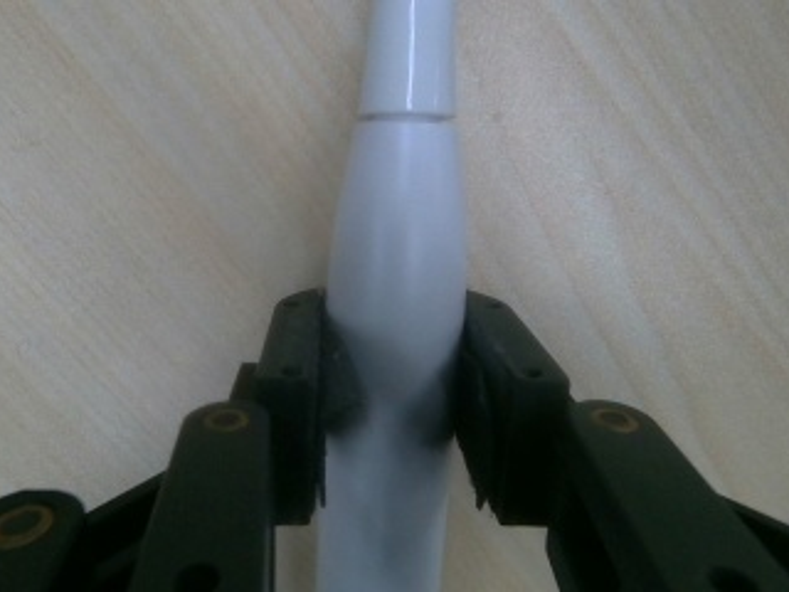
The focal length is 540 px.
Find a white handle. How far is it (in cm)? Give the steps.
Position in the image: (400, 247)
Opposite edges: (329, 293), (464, 298)
Apparent size = sqrt((464 - 329)^2 + (298 - 293)^2) = 135 px
True size ≈ 2.1 cm
Depth = focal length * true size / apparent size = 540 * 2.1 / 135 = 8.4 cm
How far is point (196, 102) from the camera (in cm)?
10.2
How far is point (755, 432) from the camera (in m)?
0.121
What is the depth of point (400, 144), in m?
0.075
